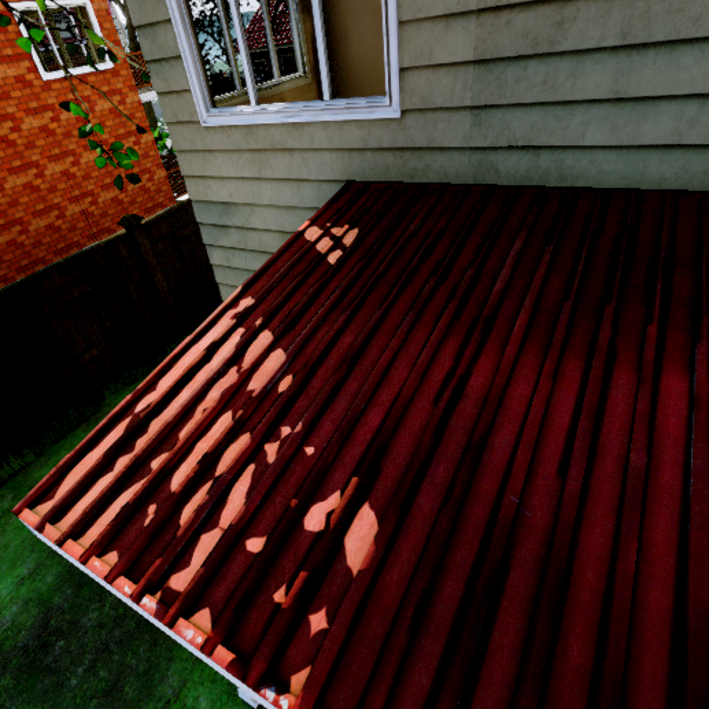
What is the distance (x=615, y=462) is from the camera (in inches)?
63.8

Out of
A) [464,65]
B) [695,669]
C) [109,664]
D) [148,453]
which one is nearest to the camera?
[695,669]

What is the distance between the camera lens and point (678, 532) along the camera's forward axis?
1.42m

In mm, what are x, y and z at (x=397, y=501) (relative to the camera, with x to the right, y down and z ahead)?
(152, 544, 1613)

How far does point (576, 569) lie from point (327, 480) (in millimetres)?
896

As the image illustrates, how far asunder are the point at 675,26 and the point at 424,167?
152cm

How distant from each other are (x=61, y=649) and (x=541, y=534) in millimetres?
5228

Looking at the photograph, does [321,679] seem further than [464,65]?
No

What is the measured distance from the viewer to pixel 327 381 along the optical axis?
2140mm

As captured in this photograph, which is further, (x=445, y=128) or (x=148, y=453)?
(x=445, y=128)

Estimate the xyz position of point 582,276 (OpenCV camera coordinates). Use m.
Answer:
(1.18, -0.40, 2.37)

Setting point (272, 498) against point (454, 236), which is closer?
point (272, 498)

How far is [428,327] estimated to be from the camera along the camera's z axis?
2308 millimetres

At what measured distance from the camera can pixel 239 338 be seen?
2.50 meters

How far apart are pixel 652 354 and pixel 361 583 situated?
1528 millimetres

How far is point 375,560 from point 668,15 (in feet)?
9.88

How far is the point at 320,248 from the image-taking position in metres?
3.07

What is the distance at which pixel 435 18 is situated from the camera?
285 centimetres

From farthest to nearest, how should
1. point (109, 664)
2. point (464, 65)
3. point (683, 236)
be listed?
point (109, 664), point (464, 65), point (683, 236)

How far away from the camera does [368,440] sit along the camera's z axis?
1.85 metres

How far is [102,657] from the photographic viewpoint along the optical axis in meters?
4.19

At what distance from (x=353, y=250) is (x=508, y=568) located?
2.14m

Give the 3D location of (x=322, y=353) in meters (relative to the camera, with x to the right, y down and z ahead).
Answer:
(-0.17, 0.00, 2.27)
